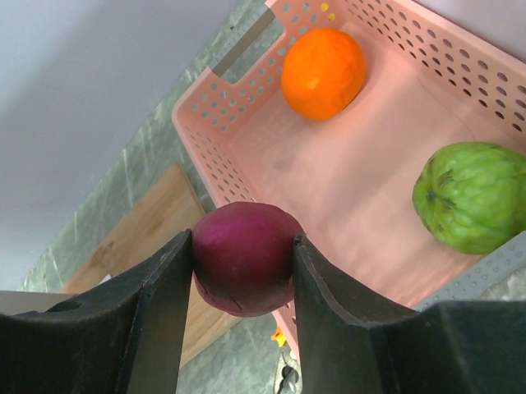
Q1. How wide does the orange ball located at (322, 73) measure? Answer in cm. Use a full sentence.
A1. Width-wise, the orange ball located at (322, 73) comes in at 8.2 centimeters.

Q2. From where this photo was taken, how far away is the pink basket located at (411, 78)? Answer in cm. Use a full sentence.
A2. In camera coordinates, the pink basket located at (411, 78) has a depth of 31.7 centimeters.

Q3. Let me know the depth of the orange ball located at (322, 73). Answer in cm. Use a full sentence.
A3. The orange ball located at (322, 73) sits 31.4 centimeters from the camera.

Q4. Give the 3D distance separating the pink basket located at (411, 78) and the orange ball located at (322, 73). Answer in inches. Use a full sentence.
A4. The real-world distance between the pink basket located at (411, 78) and the orange ball located at (322, 73) is approximately 3.2 inches.

